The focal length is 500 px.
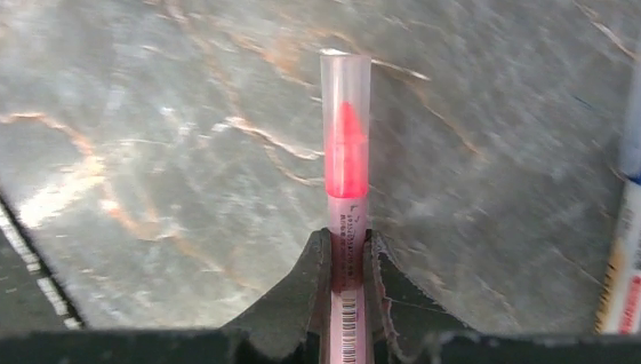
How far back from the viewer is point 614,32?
0.128 meters

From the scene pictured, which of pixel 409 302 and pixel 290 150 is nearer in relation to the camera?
pixel 409 302

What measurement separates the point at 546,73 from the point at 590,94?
0.043 ft

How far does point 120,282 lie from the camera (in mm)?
202

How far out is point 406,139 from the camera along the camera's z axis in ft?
0.500

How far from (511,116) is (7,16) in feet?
0.594

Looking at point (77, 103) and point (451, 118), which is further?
point (77, 103)

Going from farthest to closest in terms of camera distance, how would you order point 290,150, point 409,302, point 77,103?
point 77,103 > point 290,150 > point 409,302

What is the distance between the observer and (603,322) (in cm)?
13.8

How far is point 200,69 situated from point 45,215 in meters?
0.095

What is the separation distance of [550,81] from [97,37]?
15.1 cm

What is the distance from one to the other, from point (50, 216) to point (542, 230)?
18.5 centimetres

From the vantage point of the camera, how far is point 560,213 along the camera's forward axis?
14.3cm

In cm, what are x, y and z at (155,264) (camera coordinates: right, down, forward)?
(-6.3, 3.2, 19.5)

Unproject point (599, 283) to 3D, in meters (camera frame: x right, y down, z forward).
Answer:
(0.085, 0.031, 0.144)

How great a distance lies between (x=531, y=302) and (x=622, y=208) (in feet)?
0.131

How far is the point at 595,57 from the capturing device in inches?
5.14

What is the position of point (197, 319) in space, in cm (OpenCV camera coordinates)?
(-4.8, 5.4, 19.5)

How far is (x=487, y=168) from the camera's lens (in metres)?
0.147

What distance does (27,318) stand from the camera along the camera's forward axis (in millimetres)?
224

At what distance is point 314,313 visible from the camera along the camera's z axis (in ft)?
0.284

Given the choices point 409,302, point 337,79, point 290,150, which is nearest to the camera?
point 409,302

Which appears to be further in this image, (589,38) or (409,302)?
(589,38)
